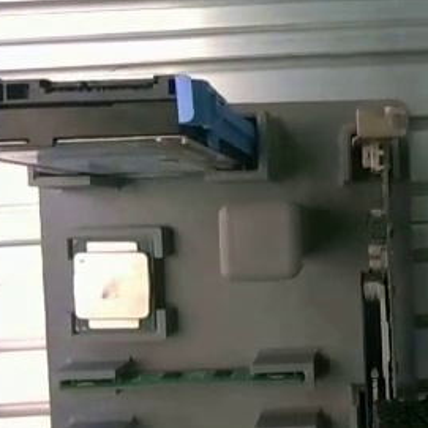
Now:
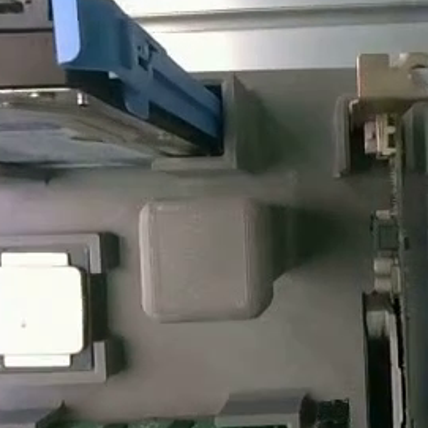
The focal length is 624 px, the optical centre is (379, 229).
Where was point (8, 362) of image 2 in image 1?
[92, 325]
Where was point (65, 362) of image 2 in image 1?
[135, 325]
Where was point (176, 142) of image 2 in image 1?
[226, 161]
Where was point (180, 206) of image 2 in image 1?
[245, 207]
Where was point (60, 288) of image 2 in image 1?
[132, 268]
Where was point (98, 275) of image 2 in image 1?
[159, 259]
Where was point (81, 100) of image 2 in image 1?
[183, 141]
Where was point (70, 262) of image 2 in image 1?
[139, 249]
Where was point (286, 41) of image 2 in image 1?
[302, 79]
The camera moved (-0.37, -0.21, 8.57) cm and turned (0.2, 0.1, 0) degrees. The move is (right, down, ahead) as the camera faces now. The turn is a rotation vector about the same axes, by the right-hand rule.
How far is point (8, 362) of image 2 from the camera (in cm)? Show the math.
Match in image 1: (92, 325)
Lens distortion: too large to triangulate
Estimated depth ≈ 26.7 cm
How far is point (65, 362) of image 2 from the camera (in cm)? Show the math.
Match in image 1: (135, 325)
Lens distortion: small
Without the rotation = (135, 325) rotated by (-0.2, -0.1, 0) degrees = (134, 327)
Parallax in x = 134 - 65 = 69 px
Pixels from centre = 134 - 379 = -245 px
Depth = (focal length × move right - pixels from centre × move ahead) / parallax = (624 × (-0.37) - (-245) × 8.57) / 69 = (-230.88 - (-2099.65)) / 69 = 1868.77 / 69 = 27.1 cm
